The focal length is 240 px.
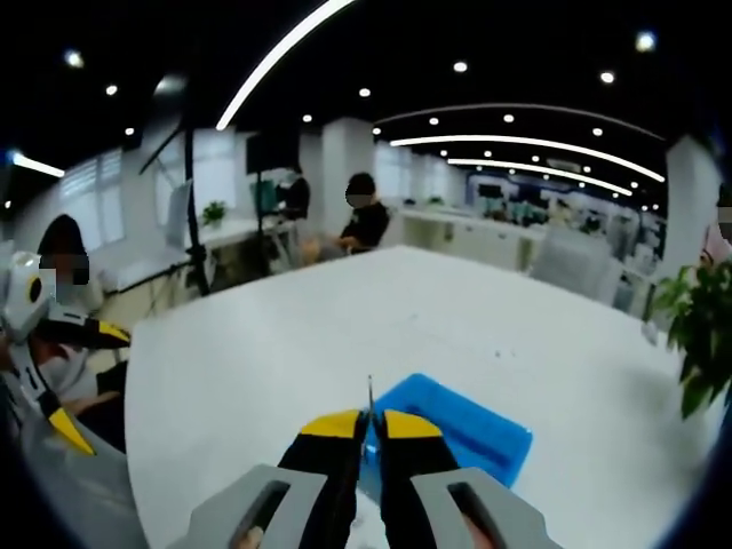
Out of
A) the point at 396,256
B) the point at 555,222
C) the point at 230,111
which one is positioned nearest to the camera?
the point at 396,256

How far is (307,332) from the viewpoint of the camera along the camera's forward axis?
1.527 feet

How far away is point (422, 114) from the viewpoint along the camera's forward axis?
315.3 centimetres

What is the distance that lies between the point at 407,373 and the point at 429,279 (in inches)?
17.19

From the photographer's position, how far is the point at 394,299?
0.613 meters

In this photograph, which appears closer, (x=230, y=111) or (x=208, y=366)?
(x=208, y=366)

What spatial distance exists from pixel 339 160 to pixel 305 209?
1.498 meters

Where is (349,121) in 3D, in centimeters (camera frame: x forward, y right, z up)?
(298.2, -29.8, 253.7)

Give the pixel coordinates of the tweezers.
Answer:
[370, 398]

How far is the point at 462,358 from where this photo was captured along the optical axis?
0.391 metres

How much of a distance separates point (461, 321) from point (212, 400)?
0.501 metres

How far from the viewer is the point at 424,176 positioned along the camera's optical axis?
505.0 cm

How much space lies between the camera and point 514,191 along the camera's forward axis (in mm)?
4151

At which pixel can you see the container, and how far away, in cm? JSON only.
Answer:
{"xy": [469, 430], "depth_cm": 23.3}

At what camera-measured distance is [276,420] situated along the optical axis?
0.877 ft

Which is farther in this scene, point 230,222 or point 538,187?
point 538,187

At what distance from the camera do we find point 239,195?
340.2 centimetres

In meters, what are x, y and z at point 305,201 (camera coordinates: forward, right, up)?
(2.289, -0.643, 0.907)

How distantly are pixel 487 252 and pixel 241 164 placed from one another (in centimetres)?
387.7
